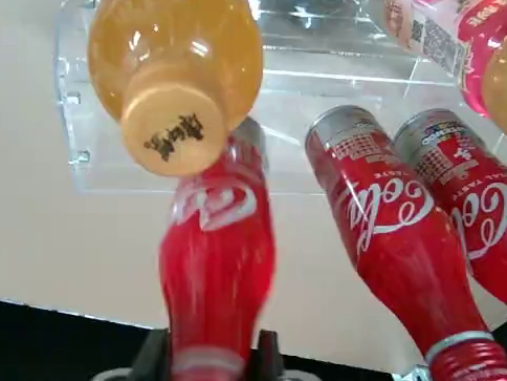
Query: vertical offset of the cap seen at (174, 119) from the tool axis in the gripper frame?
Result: 8.3 cm up
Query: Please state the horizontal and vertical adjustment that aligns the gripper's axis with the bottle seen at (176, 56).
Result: 0.8 cm to the left, 10.1 cm up
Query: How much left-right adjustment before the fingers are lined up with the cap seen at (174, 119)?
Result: 0.8 cm to the left
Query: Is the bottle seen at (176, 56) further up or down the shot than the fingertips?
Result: up
